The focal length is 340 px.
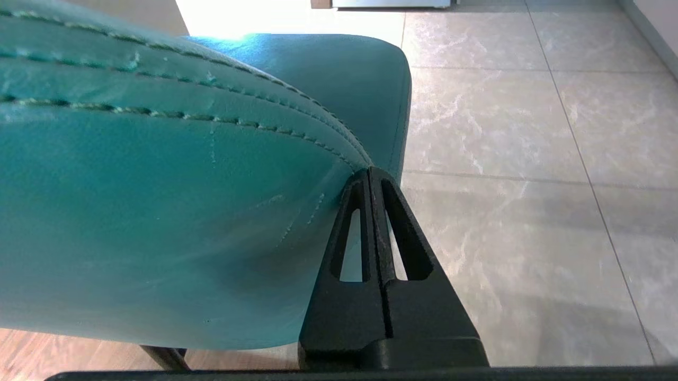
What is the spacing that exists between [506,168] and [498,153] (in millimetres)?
71

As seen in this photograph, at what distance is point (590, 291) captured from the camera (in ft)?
2.698

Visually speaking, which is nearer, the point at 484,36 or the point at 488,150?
the point at 488,150

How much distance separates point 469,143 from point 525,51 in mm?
666

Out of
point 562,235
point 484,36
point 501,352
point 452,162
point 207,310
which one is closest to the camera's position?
point 207,310

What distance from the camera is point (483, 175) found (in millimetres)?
1081

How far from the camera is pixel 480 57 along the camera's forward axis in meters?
1.498

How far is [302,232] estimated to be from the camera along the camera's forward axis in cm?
12.4

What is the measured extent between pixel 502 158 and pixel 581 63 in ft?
2.267

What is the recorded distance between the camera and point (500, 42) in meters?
1.563

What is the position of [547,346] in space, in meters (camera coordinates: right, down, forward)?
(0.459, 0.348, 0.756)

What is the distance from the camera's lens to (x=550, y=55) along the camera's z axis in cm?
146.1

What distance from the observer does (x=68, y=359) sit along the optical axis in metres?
0.826

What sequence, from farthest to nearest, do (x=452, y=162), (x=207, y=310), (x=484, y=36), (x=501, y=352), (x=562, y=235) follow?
(x=484, y=36), (x=452, y=162), (x=562, y=235), (x=501, y=352), (x=207, y=310)

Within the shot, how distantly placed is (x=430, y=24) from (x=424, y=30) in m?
0.071

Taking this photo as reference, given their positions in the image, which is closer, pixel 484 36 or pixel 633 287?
pixel 633 287

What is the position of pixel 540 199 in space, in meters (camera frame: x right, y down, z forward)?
(0.585, 0.023, 1.004)

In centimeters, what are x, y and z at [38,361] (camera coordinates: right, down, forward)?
(-75.0, 42.0, 83.0)

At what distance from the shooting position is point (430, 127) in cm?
123.9

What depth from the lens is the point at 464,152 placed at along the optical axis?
1148 millimetres

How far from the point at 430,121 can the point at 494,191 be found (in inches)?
14.50

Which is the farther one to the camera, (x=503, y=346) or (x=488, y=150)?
(x=488, y=150)

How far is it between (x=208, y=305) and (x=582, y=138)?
1342 mm
